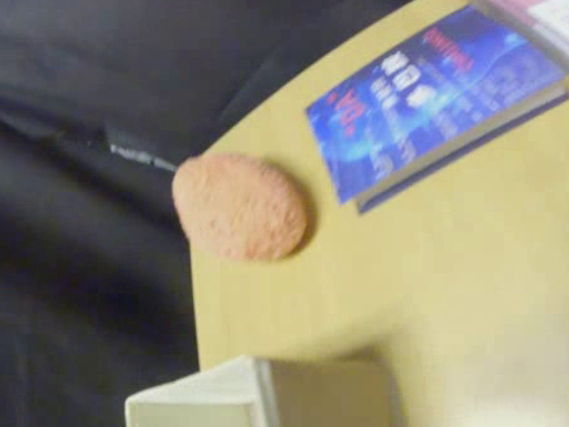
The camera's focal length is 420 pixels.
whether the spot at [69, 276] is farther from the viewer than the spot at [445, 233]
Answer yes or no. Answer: Yes
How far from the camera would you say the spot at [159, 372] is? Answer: Looks like 63.5 centimetres.
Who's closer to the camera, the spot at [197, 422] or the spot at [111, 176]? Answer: Looks like the spot at [197, 422].
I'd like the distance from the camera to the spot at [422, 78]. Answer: 39.9 centimetres or so.
